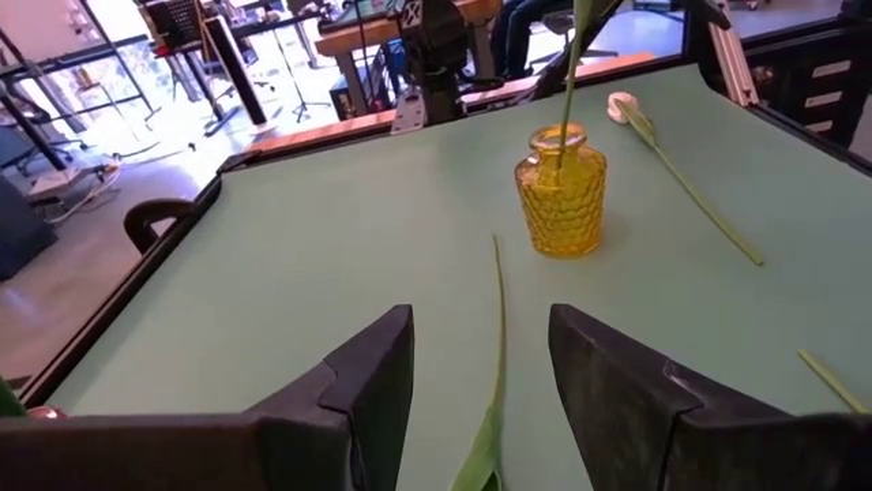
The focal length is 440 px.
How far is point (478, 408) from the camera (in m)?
0.28
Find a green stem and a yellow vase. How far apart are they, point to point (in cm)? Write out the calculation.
Green stem: pixel (745, 247), depth ≈ 33.7 cm
Yellow vase: pixel (562, 183), depth ≈ 33.9 cm
Gap in the image plane ≈ 15.0 cm
Depth gap = 33.9 − 33.7 = 0.2 cm
Distance = √(gap in the image plane² + depth gap²) = √(15.0² + 0.2²) = 15.0 cm
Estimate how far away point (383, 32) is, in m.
1.68
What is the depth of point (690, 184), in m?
0.42
